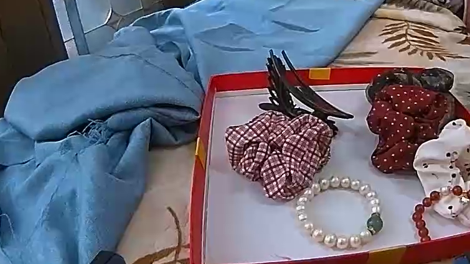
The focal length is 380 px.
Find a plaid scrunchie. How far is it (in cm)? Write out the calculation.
Pixel: (274, 150)
Opposite edges: (249, 122), (314, 174)
Size in the image = sqrt((314 - 249)^2 + (174 - 122)^2) = 83 px
Real size: about 7.0 cm
Depth = focal length * real size / size in the image = 380 * 7.0 / 83 = 32.0 cm
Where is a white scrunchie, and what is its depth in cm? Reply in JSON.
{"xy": [454, 158], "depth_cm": 27.7}
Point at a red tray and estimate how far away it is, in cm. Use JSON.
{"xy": [357, 261], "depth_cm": 23.2}
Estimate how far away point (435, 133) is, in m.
0.328
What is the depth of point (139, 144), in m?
0.338
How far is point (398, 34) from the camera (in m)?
0.619
